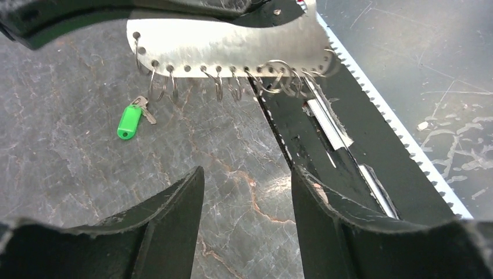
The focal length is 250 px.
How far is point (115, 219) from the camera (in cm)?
7.8
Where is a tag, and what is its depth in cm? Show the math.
Position in the image: (132, 113)
Edges: (123, 139), (135, 105)
Size in the image = √((135 − 123)² + (139 − 105)²) = 36 px
Actual size ≈ 4.7 cm
Distance from the camera = focal length × actual size ÷ size in the image = 250 × 4.7 ÷ 36 = 32.6 cm
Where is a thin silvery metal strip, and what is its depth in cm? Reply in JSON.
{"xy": [418, 156], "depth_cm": 25.3}
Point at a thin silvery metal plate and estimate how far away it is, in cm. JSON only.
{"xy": [189, 43], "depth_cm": 14.8}
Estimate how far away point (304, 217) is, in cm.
11.3
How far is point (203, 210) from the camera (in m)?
0.264
